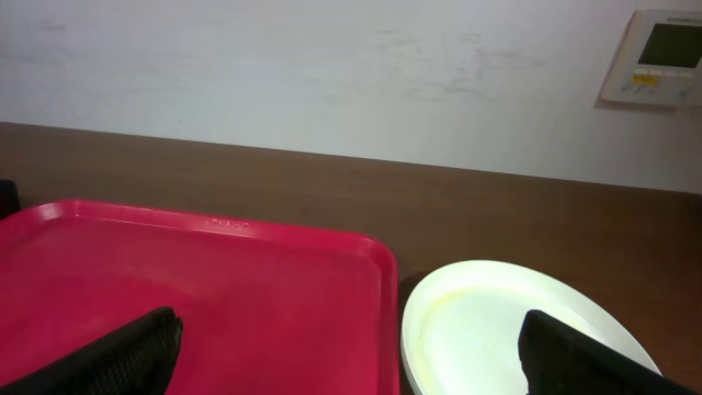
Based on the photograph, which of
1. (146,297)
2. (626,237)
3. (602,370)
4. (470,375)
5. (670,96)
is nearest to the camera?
(602,370)

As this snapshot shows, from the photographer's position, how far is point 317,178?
545mm

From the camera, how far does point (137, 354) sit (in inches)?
3.02

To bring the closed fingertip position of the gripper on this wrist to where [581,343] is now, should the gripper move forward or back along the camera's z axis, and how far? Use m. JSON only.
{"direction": "back", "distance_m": 0.023}

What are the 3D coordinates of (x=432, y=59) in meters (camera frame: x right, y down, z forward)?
(0.130, -0.209, 0.543)

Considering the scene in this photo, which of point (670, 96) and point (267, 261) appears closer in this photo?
point (267, 261)

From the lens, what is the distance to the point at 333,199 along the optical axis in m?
0.495

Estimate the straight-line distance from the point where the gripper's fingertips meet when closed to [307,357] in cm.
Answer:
20.5

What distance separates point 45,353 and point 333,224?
0.937ft

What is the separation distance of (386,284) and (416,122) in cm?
33.2

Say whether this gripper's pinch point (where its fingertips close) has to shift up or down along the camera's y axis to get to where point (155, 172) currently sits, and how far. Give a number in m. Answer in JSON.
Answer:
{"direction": "up", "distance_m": 0.069}

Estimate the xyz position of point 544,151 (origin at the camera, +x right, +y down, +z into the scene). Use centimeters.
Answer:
(33.2, -7.4, 59.7)

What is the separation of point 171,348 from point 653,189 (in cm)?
77.7

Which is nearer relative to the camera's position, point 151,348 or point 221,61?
point 151,348

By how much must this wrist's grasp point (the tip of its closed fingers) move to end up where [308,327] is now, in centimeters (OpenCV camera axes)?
(-3.3, 7.6, 20.5)

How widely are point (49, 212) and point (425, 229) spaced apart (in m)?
0.435

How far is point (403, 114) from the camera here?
587 mm

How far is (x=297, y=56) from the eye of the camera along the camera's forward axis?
1.832ft

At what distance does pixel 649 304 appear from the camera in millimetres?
362

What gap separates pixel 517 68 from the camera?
1.768ft

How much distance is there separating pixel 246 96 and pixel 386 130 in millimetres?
242

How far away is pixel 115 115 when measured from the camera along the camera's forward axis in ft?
2.069

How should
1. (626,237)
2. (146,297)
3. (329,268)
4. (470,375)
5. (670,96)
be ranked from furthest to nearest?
(670,96), (626,237), (329,268), (146,297), (470,375)

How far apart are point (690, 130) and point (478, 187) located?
34.7 cm

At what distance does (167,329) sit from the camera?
0.089 metres

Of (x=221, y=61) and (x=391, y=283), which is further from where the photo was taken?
(x=221, y=61)

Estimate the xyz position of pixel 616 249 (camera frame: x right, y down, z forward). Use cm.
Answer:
(33.8, 6.7, 44.3)
